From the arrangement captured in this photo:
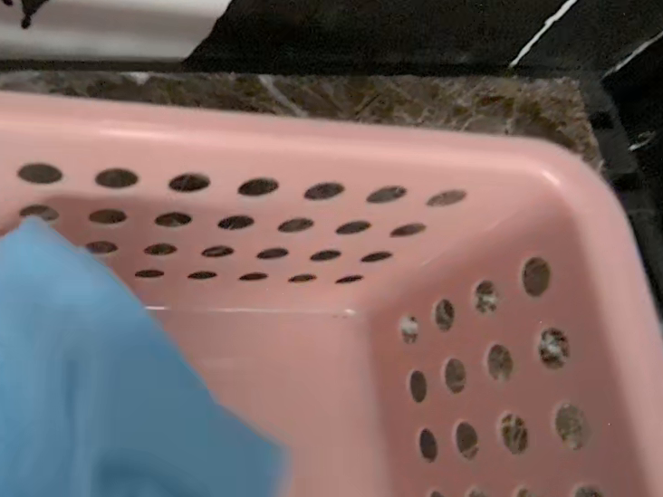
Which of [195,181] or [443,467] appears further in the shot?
[443,467]

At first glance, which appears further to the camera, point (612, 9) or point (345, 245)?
point (612, 9)

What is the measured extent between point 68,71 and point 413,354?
0.466ft

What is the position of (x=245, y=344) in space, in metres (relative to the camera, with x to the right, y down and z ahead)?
(-0.027, 0.027, 0.181)

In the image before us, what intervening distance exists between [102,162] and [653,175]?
1.046 ft

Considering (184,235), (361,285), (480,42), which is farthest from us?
(480,42)

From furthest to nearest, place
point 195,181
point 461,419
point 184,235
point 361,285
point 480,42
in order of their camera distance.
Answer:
point 480,42, point 361,285, point 461,419, point 184,235, point 195,181

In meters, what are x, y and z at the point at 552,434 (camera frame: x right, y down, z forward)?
(0.043, 0.036, 0.143)

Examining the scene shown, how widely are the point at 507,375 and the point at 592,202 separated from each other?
4.0 cm

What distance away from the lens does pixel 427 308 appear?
17.6 centimetres

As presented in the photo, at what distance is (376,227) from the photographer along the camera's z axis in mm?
154

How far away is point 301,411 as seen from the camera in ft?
0.596

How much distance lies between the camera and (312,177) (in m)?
0.129

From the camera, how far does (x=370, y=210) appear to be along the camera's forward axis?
0.479ft

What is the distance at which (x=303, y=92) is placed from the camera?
0.228 meters

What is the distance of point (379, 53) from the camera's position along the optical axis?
10.48 inches

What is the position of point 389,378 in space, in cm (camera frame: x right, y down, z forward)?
(1.4, 3.6, 18.9)

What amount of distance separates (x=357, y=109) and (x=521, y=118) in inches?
2.85

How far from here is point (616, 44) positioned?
12.46 inches

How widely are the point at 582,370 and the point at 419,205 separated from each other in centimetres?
4.4

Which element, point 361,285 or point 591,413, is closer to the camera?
point 591,413

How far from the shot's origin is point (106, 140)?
0.104m

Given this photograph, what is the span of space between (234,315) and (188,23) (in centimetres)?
10.2
